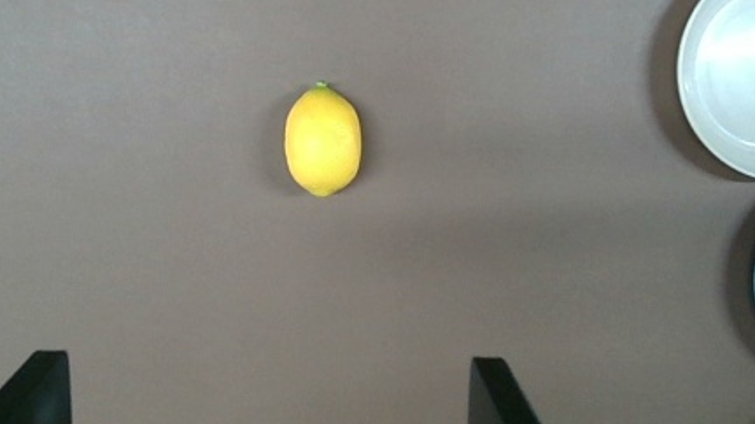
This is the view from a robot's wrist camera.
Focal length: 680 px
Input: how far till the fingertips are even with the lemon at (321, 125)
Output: Roughly 382 mm
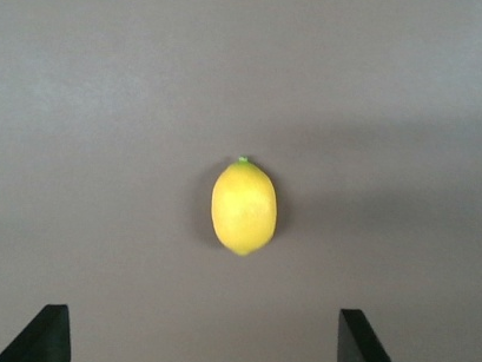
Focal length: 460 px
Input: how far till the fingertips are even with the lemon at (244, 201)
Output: Roughly 262 mm
